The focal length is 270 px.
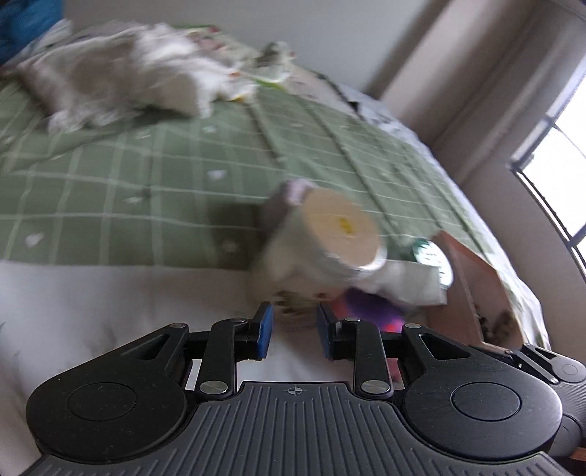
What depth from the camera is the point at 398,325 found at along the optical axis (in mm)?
249

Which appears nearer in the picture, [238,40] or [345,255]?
[345,255]

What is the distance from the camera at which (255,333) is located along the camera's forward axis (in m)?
0.097

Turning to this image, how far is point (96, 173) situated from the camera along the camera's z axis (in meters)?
0.213

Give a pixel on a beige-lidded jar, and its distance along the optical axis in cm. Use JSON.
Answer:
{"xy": [341, 231], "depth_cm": 18.9}

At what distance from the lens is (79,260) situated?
0.164 meters

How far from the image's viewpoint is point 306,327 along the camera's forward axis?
0.239 meters

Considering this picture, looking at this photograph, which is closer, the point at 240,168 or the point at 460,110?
the point at 240,168

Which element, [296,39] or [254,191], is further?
[296,39]

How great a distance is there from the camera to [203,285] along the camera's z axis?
0.705ft

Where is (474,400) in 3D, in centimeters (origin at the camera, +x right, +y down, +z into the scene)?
(4.5, 3.9, 4.8)

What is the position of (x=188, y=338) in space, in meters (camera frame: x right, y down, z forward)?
(-0.037, 0.033, 0.086)

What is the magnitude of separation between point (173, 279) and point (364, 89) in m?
1.623

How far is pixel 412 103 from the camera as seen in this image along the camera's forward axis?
1.486 m

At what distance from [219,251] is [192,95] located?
0.201 metres

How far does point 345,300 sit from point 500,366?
179mm

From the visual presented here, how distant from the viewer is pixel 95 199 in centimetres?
19.9

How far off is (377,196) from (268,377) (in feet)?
1.252
